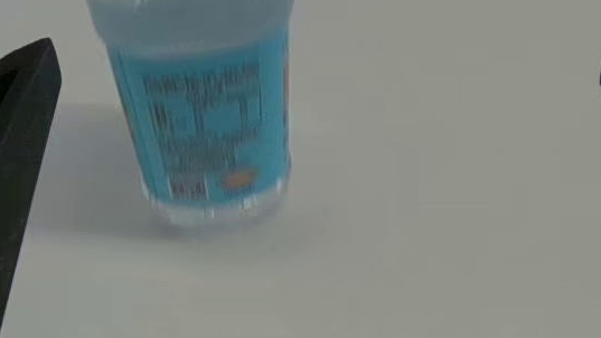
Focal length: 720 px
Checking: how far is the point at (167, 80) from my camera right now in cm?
20.1 cm
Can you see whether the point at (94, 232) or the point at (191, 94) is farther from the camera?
the point at (94, 232)
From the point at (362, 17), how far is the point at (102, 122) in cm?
13.4 cm
